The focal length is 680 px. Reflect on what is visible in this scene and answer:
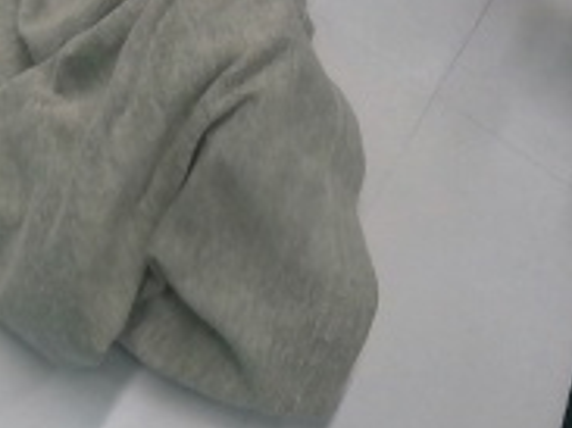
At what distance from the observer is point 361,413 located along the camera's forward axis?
0.23 meters

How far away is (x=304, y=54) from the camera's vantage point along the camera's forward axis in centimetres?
22.0

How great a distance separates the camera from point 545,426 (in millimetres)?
262

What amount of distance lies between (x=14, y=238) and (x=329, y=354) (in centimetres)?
10.2

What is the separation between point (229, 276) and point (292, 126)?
0.05 metres

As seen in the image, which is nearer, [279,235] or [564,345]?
[279,235]

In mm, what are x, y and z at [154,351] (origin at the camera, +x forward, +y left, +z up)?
(208, 41, -43)

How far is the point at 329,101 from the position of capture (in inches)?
9.03

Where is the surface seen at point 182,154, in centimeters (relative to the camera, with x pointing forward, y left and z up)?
(19.4, 3.0, 1.7)

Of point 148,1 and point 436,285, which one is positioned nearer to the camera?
point 148,1

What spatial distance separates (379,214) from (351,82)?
0.252ft

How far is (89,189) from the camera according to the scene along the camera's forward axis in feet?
0.60

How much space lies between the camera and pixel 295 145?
0.687ft

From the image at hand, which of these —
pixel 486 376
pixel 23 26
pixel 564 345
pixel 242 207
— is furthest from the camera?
pixel 564 345

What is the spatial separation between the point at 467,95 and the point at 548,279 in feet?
0.36

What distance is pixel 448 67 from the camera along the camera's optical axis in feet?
1.22

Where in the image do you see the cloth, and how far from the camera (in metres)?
(176, 148), 0.195 metres

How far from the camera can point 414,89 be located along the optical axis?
35.0 centimetres
